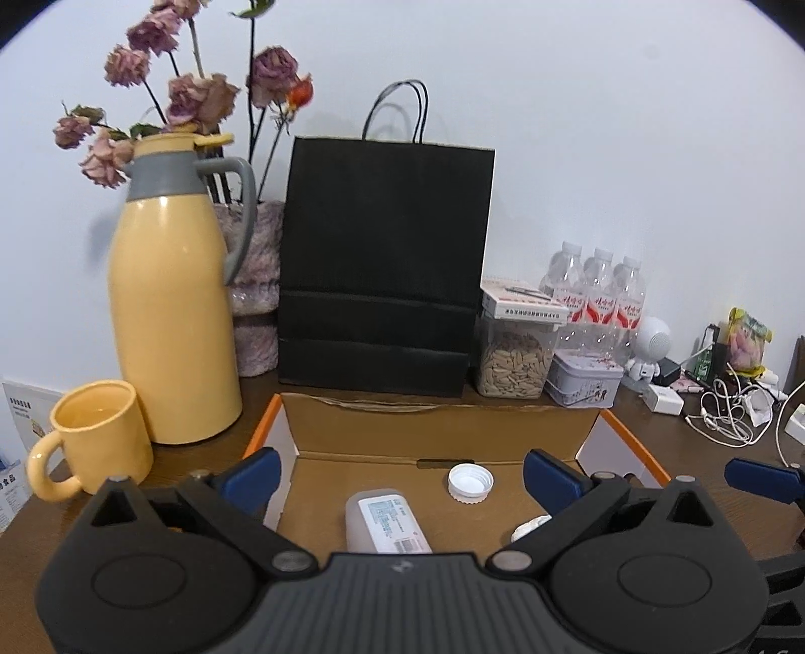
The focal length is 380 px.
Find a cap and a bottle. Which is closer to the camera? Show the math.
Cap: at (470, 481), depth ≈ 32.0 cm
Bottle: at (384, 523), depth ≈ 20.6 cm
Comparison: 20.6 < 32.0
Closer to the camera: bottle
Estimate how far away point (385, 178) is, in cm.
41.0
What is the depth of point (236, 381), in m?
0.399
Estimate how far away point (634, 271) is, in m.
0.529
